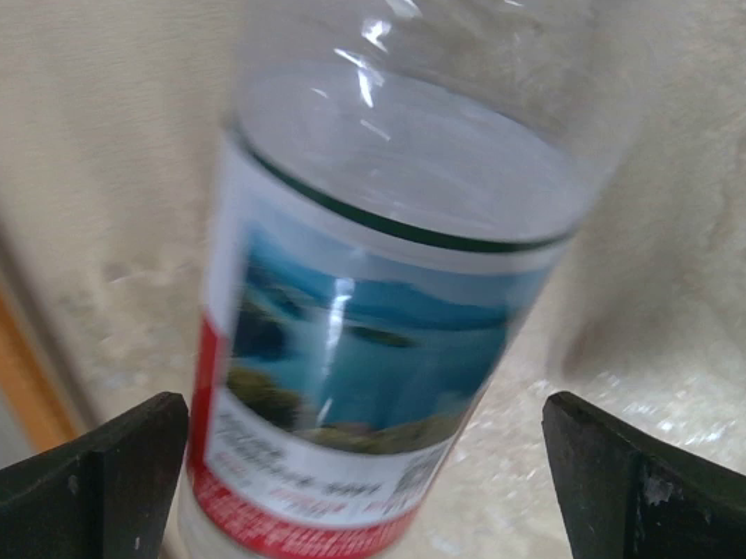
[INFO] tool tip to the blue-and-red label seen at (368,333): 4.5cm
